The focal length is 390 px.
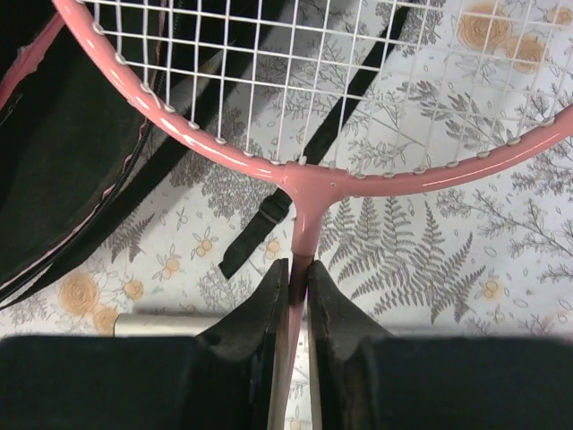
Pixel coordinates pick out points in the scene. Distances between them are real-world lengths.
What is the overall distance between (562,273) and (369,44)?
24.2 centimetres

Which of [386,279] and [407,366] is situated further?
[386,279]

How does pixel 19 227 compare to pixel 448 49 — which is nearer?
pixel 19 227

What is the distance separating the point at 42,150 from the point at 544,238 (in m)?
0.375

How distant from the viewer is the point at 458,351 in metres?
0.032

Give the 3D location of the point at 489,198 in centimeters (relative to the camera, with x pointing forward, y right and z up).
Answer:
(30.2, 16.2, 1.3)

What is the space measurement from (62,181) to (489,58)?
34.1cm

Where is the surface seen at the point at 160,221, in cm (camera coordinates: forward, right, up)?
(35.6, -11.4, -0.6)

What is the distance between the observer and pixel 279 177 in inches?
4.84

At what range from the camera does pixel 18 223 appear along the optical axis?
275 millimetres

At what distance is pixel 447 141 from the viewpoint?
1.022 ft

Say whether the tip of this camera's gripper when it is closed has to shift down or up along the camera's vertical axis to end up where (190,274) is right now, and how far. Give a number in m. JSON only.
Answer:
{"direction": "down", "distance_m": 0.033}

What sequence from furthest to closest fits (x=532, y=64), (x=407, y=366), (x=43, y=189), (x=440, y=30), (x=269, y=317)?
(x=440, y=30) → (x=532, y=64) → (x=43, y=189) → (x=269, y=317) → (x=407, y=366)

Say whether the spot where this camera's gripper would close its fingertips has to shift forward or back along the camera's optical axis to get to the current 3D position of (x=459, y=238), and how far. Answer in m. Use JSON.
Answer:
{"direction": "forward", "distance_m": 0.155}

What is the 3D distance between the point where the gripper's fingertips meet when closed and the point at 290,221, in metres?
0.184

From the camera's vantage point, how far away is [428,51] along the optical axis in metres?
0.320

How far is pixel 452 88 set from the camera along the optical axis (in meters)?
0.314

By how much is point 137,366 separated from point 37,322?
1.373 ft

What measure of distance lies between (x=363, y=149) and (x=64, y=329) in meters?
0.321

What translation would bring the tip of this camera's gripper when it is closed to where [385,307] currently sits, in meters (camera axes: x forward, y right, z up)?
(0.163, 0.076, -0.055)

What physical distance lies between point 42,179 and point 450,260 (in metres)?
0.309

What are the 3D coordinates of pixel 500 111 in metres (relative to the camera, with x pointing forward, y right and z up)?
(0.305, 0.172, 0.083)

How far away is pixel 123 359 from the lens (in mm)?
33

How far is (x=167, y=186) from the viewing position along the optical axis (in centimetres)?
35.7

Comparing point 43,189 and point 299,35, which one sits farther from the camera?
point 299,35

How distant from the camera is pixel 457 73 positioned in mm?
314

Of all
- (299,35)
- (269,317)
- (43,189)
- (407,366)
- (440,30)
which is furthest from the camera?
(299,35)
